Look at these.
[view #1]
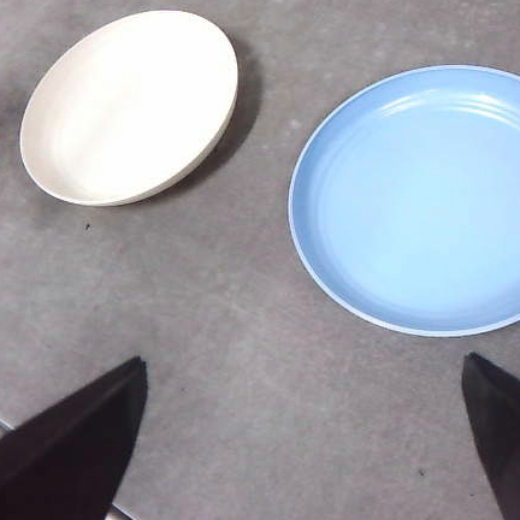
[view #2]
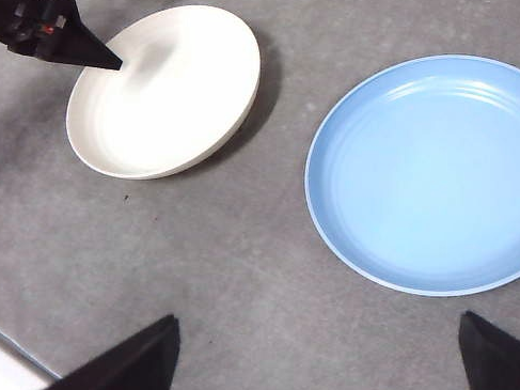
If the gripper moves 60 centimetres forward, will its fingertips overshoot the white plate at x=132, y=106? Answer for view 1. Yes.
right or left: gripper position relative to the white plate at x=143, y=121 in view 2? right
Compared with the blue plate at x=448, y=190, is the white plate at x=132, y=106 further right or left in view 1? left
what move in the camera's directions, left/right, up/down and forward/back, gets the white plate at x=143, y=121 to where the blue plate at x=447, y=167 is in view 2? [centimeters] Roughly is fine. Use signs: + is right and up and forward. [+27, -5, -9]
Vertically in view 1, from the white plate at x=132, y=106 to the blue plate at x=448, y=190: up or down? down
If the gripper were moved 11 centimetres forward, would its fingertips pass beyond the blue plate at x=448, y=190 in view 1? No.
